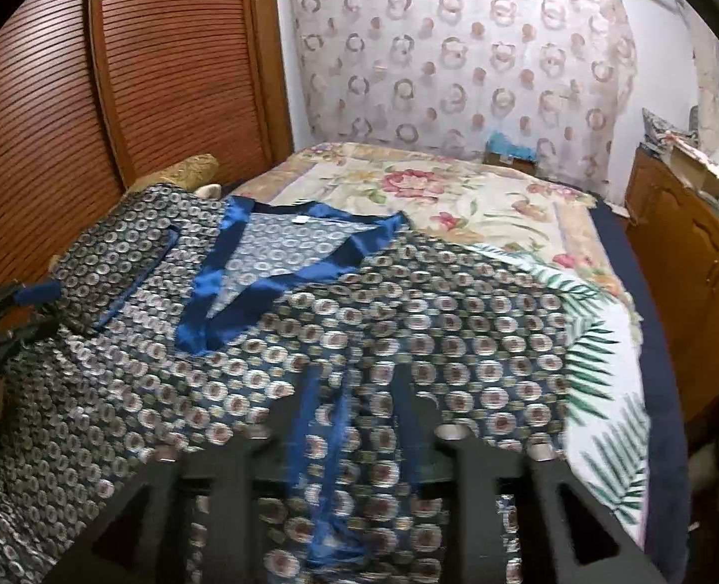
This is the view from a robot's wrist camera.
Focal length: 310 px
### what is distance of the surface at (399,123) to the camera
It's about 182.0 cm away.

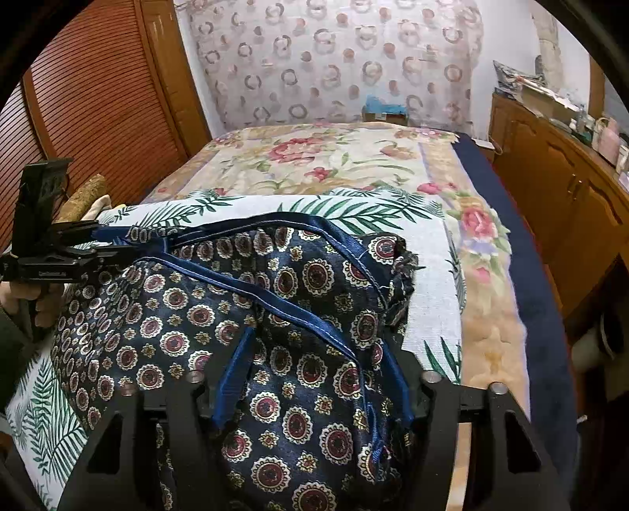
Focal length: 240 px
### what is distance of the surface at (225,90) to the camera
It's about 160.4 cm away.

